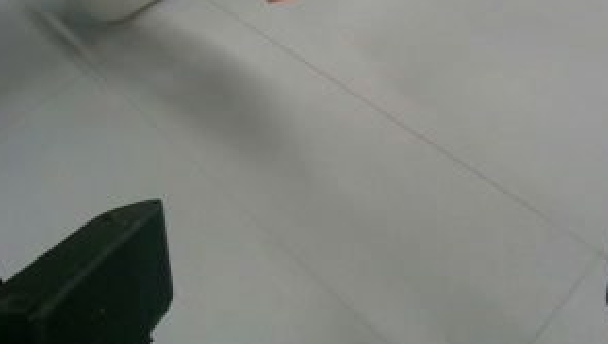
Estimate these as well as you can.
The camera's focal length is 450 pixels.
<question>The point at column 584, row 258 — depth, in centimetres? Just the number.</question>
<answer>18</answer>
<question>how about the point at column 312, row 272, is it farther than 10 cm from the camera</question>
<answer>yes</answer>
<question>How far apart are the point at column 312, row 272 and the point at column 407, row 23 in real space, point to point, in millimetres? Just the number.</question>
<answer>174</answer>
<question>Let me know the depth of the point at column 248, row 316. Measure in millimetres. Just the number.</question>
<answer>199</answer>
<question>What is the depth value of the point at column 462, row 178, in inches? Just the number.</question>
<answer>8</answer>
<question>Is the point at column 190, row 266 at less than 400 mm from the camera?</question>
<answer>yes</answer>
